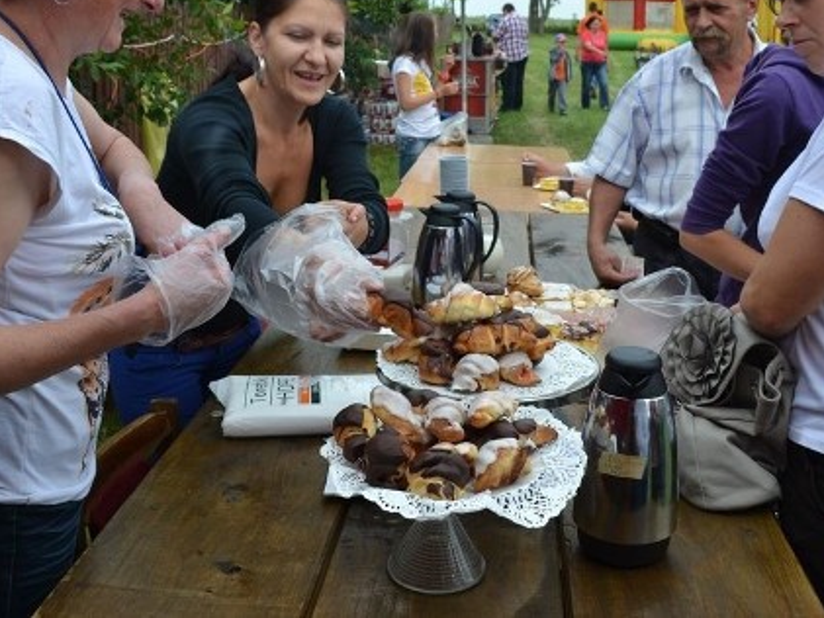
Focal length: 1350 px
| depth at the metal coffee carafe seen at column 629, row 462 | 1.76 meters |
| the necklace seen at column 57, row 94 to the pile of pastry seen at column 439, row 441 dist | 0.69 meters |
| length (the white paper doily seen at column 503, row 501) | 0.33 meters |
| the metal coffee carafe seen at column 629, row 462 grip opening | 0.12 meters |
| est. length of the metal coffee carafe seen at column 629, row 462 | 0.29 meters |
